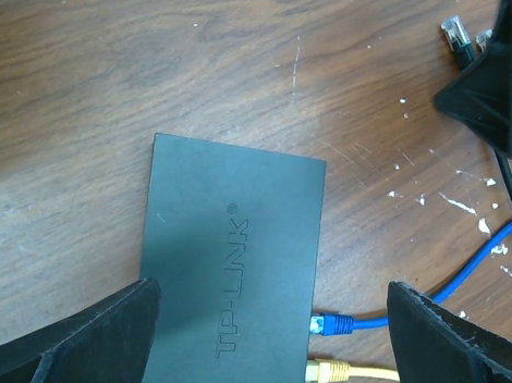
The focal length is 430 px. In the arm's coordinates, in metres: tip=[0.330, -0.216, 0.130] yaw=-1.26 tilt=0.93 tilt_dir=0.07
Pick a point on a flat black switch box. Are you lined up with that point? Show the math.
Flat black switch box: pixel (226, 282)
Where the gripper would land if lowered vertically: (228, 271)
Offset right in the picture ≈ -0.001 m
Offset up in the picture ≈ -0.006 m
Picture right, in the arm's axes = (cos(yaw), sin(yaw)) = (cos(-1.26), sin(-1.26)) = (0.306, -0.952)
Picture up, in the arm's axes = (-sin(yaw), cos(yaw)) = (0.952, 0.306)
Move = offset right × picture right + offset up × picture up = -0.001 × (0.306, -0.952) + (-0.006) × (0.952, 0.306) = (-0.006, -0.001) m
Goal = tip + move = (0.330, -0.216) + (-0.006, -0.001) = (0.324, -0.217) m
Distance to move = √((-0.006)² + (-0.001)²) = 0.006 m
Lined up (within 0.02 m)? 0.006 < 0.02, so yes
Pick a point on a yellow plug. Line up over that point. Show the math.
Yellow plug: pixel (330, 370)
Where the gripper would land if lowered vertically: (228, 271)
Offset right in the picture ≈ 0.067 m
Offset up in the picture ≈ -0.063 m
Picture right, in the arm's axes = (cos(yaw), sin(yaw)) = (cos(-1.26), sin(-1.26)) = (0.306, -0.952)
Picture up, in the arm's axes = (-sin(yaw), cos(yaw)) = (0.952, 0.306)
Move = offset right × picture right + offset up × picture up = 0.067 × (0.306, -0.952) + (-0.063) × (0.952, 0.306) = (-0.039, -0.083) m
Goal = tip + move = (0.330, -0.216) + (-0.039, -0.083) = (0.291, -0.299) m
Distance to move = √((-0.039)² + (-0.083)²) = 0.092 m
Lined up before the move (within 0.02 m)? 0.092 ≥ 0.02, so no
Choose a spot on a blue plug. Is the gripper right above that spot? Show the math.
Blue plug: pixel (331, 323)
Where the gripper would land if lowered vertically: (228, 271)
Offset right in the picture ≈ 0.067 m
Offset up in the picture ≈ -0.034 m
Picture right, in the arm's axes = (cos(yaw), sin(yaw)) = (cos(-1.26), sin(-1.26)) = (0.306, -0.952)
Picture up, in the arm's axes = (-sin(yaw), cos(yaw)) = (0.952, 0.306)
Move = offset right × picture right + offset up × picture up = 0.067 × (0.306, -0.952) + (-0.034) × (0.952, 0.306) = (-0.012, -0.074) m
Goal = tip + move = (0.330, -0.216) + (-0.012, -0.074) = (0.318, -0.290) m
Distance to move = √((-0.012)² + (-0.074)²) = 0.075 m
Lined up (within 0.02 m)? 0.075 ≥ 0.02, so no
